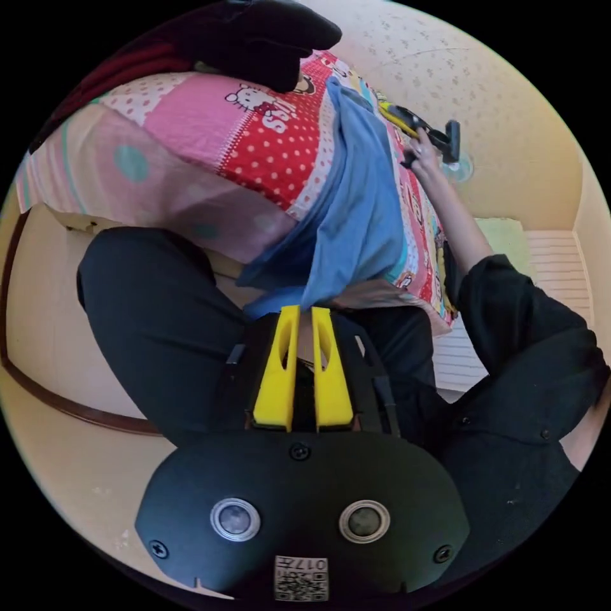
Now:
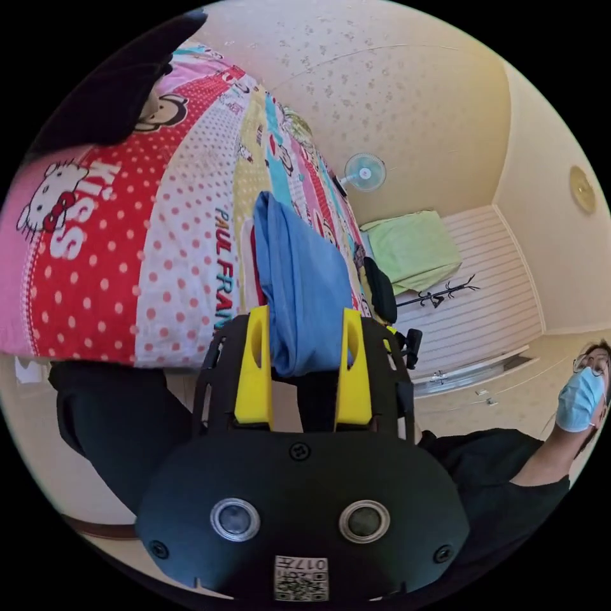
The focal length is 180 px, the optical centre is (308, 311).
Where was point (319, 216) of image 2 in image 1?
[409, 189]
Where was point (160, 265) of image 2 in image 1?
[325, 162]
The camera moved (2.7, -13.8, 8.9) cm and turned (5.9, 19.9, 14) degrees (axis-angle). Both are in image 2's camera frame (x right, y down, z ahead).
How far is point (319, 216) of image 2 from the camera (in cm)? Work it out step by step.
Match in image 1: (409, 189)
Lens distortion: too large to triangulate
Depth ≈ 58.2 cm
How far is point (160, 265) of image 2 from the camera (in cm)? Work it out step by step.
Match in image 1: (325, 162)
Lens distortion: too large to triangulate
Depth ≈ 11.4 cm
